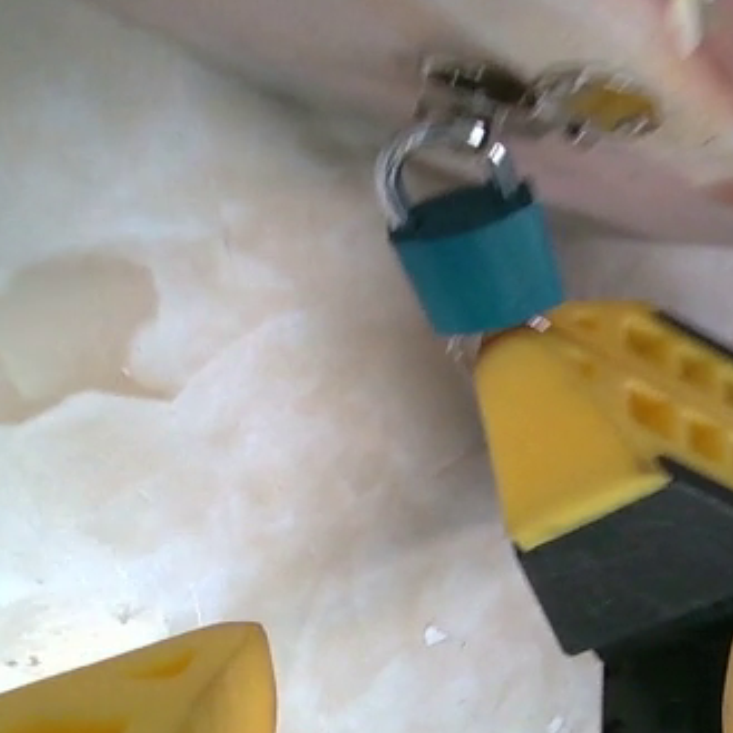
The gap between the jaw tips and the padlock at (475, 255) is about 67 millimetres.
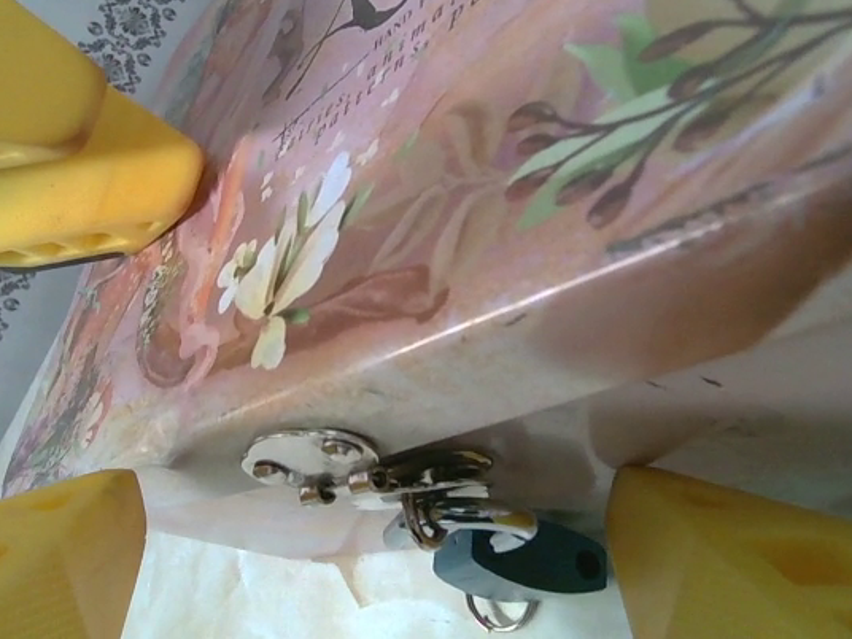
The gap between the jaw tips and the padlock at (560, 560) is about 41 millimetres.
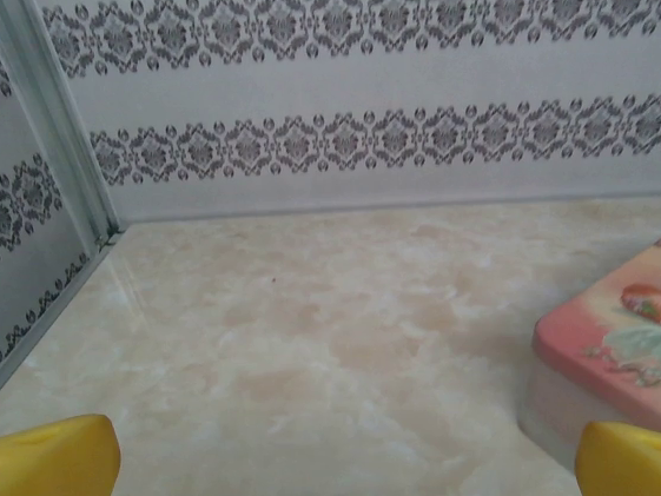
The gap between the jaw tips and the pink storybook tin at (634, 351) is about 206 millimetres.
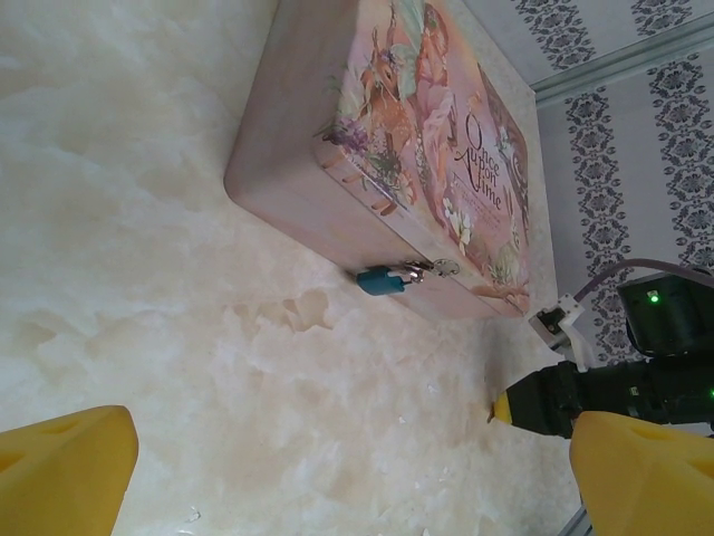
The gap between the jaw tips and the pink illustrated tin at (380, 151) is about 154 millimetres.
